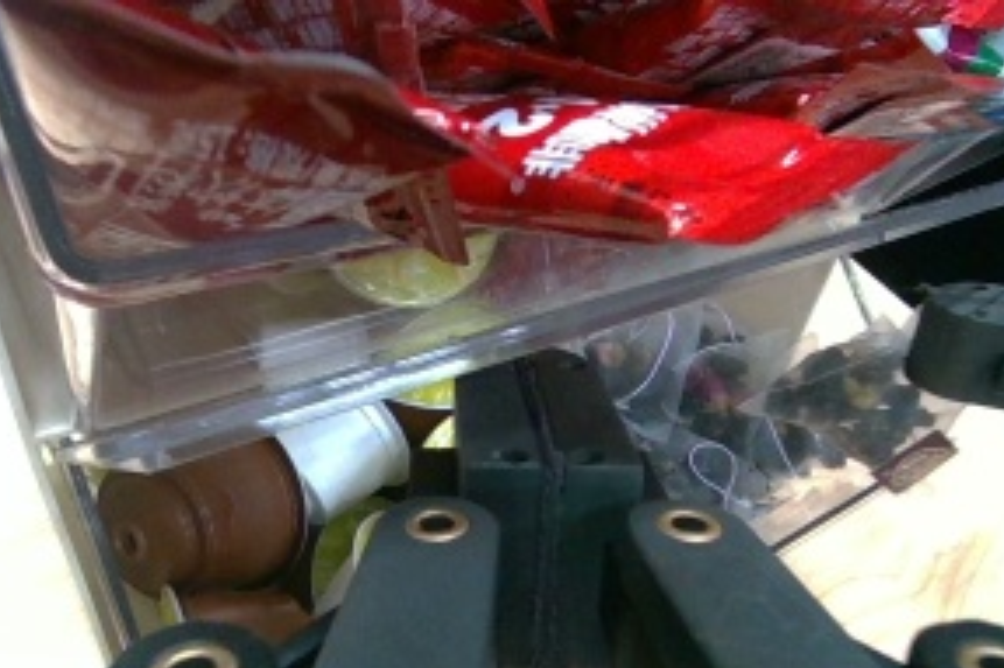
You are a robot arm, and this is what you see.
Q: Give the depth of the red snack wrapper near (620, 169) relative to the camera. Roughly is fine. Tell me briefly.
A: It's about 60 mm away.
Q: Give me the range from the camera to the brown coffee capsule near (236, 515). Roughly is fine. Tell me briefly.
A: The camera is 182 mm from the brown coffee capsule near (236, 515).
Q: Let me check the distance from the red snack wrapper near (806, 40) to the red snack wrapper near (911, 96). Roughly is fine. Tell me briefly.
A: About 13 mm.
